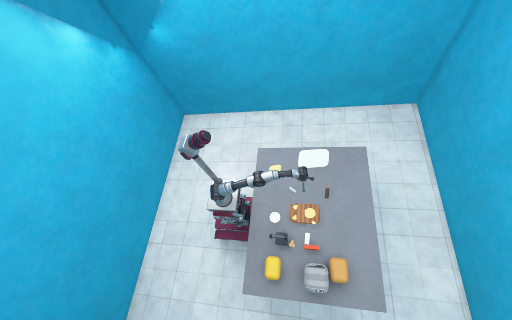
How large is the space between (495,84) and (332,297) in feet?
6.983

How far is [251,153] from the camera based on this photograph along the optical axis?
11.238 feet

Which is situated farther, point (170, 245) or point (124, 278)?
point (170, 245)

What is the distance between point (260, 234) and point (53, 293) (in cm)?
180.7

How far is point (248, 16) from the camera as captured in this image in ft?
7.831

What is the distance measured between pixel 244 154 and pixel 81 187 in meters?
1.953

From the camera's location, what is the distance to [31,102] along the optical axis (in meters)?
1.818

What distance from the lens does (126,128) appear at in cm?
276.0

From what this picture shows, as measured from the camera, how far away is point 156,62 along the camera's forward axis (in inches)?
120.16

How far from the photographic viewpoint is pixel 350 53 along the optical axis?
2.653m

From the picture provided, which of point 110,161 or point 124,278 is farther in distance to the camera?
point 124,278

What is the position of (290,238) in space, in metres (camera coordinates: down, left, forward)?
(0.696, -0.306, 2.077)

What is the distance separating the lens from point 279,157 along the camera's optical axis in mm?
2462

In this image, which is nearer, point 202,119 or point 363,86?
point 363,86

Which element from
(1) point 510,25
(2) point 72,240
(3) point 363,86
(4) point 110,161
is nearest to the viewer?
(1) point 510,25

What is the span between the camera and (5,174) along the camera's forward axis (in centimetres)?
166.1

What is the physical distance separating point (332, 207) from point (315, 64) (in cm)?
173.8

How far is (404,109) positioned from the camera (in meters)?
3.246

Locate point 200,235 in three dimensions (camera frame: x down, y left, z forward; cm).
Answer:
(97.5, 71.7, 302.5)

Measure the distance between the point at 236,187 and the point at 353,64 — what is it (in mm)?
2093

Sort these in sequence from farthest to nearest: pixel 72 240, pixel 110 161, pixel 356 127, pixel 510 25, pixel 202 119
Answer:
pixel 202 119 → pixel 356 127 → pixel 110 161 → pixel 72 240 → pixel 510 25

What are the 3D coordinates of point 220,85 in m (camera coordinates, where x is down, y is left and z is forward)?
(-1.054, 0.502, 3.316)

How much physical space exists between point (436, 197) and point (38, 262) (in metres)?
3.888
